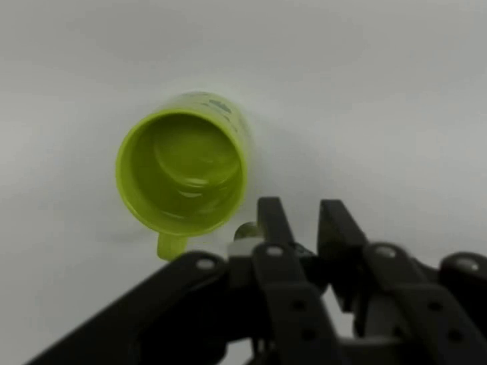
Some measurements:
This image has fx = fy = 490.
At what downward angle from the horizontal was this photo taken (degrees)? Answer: Approximately 71°.
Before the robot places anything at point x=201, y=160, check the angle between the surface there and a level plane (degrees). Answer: Approximately 2°.
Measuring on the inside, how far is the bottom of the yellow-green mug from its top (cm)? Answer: Approximately 9.1 centimetres.
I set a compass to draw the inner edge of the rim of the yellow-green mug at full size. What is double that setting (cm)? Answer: Approximately 7.8 centimetres.
